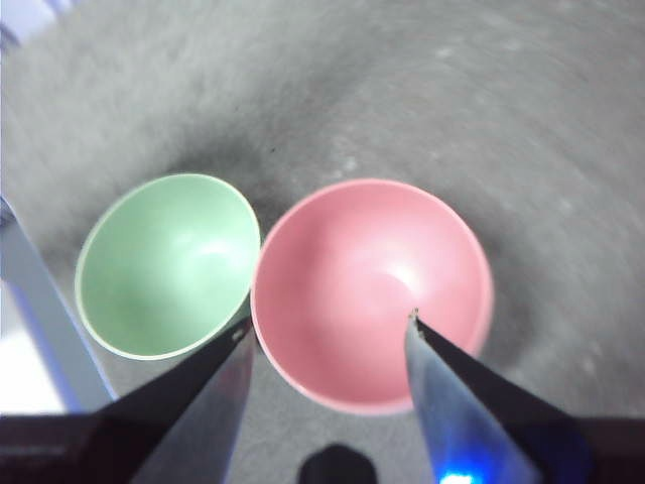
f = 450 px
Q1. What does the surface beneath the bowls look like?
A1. It is a mottled grey surface.

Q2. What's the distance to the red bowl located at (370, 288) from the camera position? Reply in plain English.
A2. From where the picture was taken, the red bowl located at (370, 288) is about 364 millimeters away.

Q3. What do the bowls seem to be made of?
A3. Smooth, shiny plastic

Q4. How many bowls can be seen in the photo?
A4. There are two bowls.

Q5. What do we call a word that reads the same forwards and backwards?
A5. It is called a palindrome.

